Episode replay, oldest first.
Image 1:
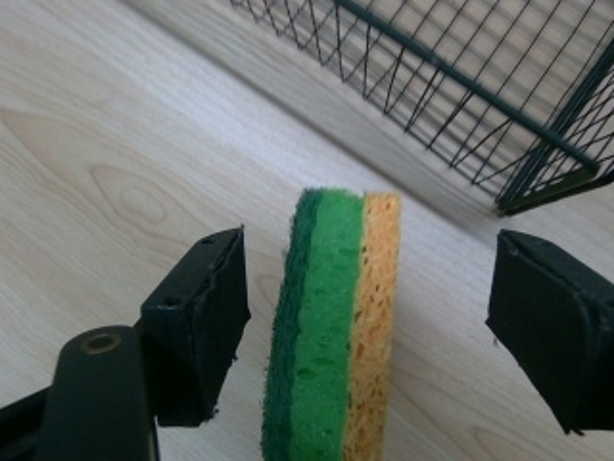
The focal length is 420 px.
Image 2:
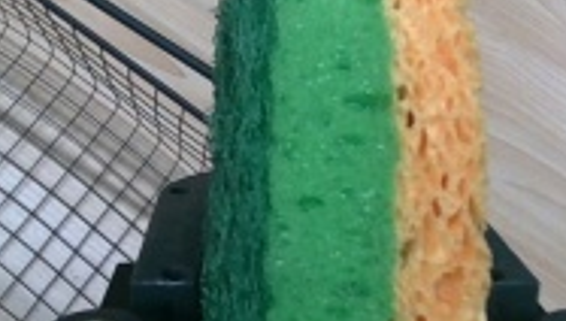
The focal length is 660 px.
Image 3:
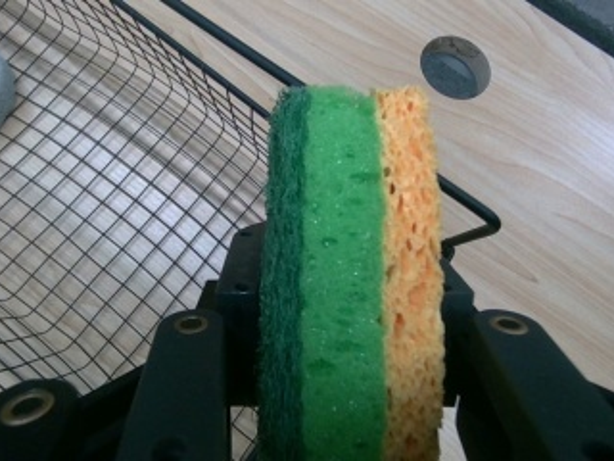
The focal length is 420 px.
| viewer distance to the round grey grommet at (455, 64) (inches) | 11.7 |
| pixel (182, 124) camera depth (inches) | 9.3 |
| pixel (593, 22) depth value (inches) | 42.6 |
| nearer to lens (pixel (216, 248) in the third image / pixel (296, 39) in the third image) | pixel (216, 248) in the third image |
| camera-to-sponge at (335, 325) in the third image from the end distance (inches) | 3.6 |
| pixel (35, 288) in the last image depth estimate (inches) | 8.2 |
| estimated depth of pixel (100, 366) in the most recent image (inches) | 8.0 |
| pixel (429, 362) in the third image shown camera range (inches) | 2.4 |
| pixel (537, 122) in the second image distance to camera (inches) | 14.1 |
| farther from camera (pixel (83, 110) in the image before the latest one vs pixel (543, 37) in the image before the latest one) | pixel (543, 37) in the image before the latest one |
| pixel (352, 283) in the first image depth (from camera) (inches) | 3.7 |
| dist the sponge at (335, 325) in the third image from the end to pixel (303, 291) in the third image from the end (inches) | 0.4 |
